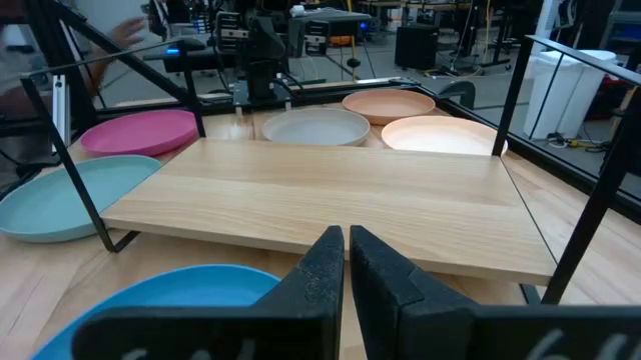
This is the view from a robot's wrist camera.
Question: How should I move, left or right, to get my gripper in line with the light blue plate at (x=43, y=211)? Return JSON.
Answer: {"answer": "left"}

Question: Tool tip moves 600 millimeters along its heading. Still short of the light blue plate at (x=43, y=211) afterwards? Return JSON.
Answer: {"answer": false}

